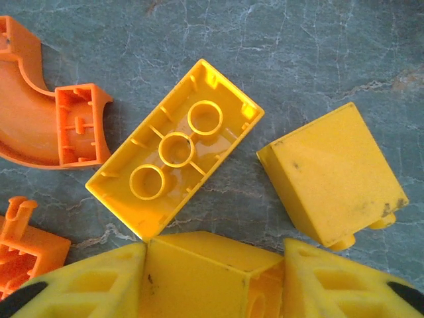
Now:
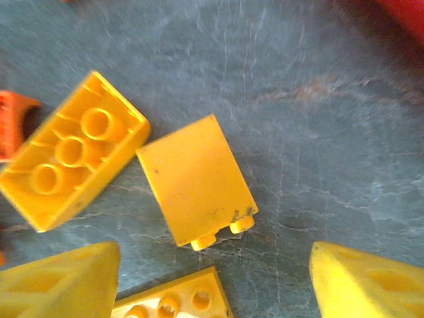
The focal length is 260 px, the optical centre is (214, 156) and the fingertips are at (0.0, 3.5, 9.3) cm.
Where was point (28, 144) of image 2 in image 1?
[125, 142]
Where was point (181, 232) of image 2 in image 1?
[329, 230]
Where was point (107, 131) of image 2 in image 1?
[217, 125]
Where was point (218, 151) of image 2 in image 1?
[363, 141]
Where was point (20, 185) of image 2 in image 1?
[111, 191]
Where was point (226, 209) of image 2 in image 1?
[375, 202]
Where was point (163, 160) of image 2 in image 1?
[302, 153]
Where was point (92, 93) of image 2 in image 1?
[197, 84]
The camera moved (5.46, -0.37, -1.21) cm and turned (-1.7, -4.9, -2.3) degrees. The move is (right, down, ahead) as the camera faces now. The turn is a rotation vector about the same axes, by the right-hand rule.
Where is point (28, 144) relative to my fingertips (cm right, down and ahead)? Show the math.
In image 1: (125, 142)
Lens distortion: small
Without the rotation = (125, 142) rotated by (1.7, 4.9, 2.3) degrees = (150, 132)
Shift in x = 150 - 28 = 122 px
Pixels from centre = 150 - 214 = -64 px
Depth = (focal length · move right - pixels from centre · move ahead) / shift = (260 · 5.46 - (-64) · (-1.21)) / 122 = (1419.6 - 77.44) / 122 = 1342.16 / 122 = 11.0 cm
Right of the camera = (x - centre x) · depth / focal length = (28 - 214) · 11.0 / 260 = -7.9 cm
Down from the camera = (y - centre y) · depth / focal length = (144 - 156) · 11.0 / 260 = -0.5 cm
From the fingertips = (right, down, depth) - fingertips = (-7.9, -0.5, 11.0) - (0.0, 3.5, 9.3) = (-7.9, -4.0, 1.7) cm
Between the fingers? no
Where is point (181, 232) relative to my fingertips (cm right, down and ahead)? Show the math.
In image 1: (329, 230)
Lens distortion: small
Without the rotation = (329, 230) rotated by (1.7, 4.9, 2.3) degrees = (352, 230)
Shift in x = 352 - 181 = 171 px
Pixels from centre = 352 - 214 = 138 px
Depth = (focal length · move right - pixels from centre · move ahead) / shift = (260 · 5.46 - 138 · (-1.21)) / 171 = (1419.6 - (-166.98)) / 171 = 1586.58 / 171 = 9.3 cm
Right of the camera = (x - centre x) · depth / focal length = (181 - 214) · 9.3 / 260 = -1.2 cm
Down from the camera = (y - centre y) · depth / focal length = (232 - 156) · 9.3 / 260 = 2.7 cm
From the fingertips = (right, down, depth) - fingertips = (-1.2, 2.7, 9.3) - (0.0, 3.5, 9.3) = (-1.2, -0.8, 0.0) cm
Between the fingers? yes
